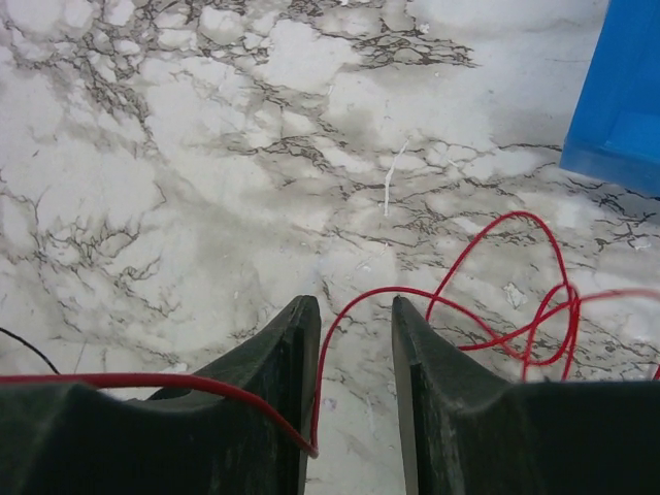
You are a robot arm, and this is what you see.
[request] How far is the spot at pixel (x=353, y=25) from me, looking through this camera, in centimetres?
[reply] The camera is 25.2 centimetres from the spot at pixel (x=353, y=25).
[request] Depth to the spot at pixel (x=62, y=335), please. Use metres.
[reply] It's roughly 0.292 metres from the lens.
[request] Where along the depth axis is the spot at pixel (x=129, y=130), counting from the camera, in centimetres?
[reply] Maybe 30.4 centimetres.
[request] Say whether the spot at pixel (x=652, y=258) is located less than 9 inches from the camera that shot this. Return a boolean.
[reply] True
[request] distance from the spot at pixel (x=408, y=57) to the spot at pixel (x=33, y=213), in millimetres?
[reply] About 272 millimetres apart.
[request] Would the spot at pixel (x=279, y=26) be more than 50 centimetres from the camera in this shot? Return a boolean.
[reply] False
